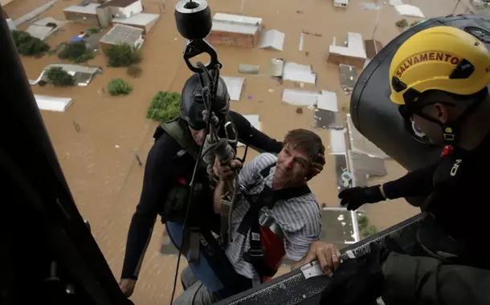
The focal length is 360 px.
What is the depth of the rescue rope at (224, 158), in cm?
89.4
